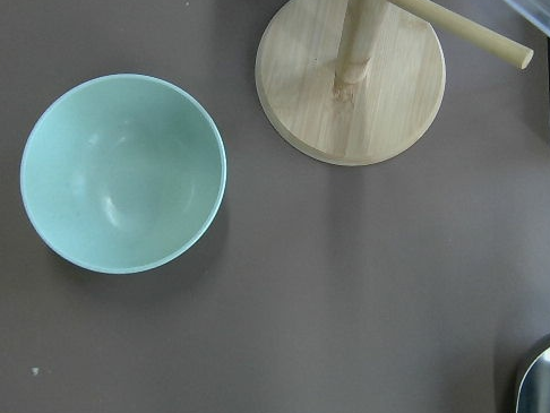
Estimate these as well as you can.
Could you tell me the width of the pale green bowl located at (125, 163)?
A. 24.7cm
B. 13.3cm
B
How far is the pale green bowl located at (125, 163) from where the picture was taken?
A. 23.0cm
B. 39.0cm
B
